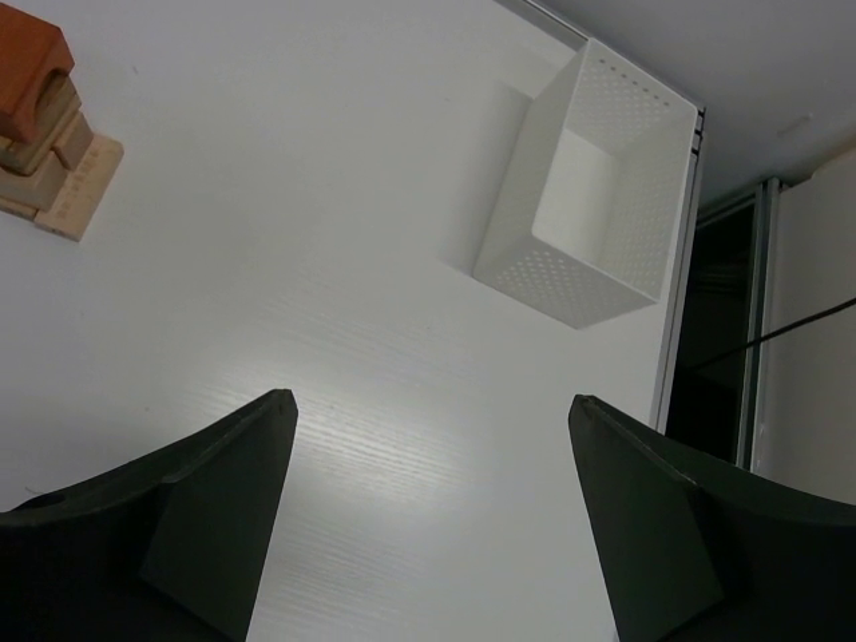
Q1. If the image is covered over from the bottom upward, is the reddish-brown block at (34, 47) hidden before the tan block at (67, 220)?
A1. No

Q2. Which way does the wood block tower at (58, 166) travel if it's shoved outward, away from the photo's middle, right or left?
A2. Left

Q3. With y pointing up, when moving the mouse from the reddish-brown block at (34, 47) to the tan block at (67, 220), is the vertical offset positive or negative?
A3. Negative

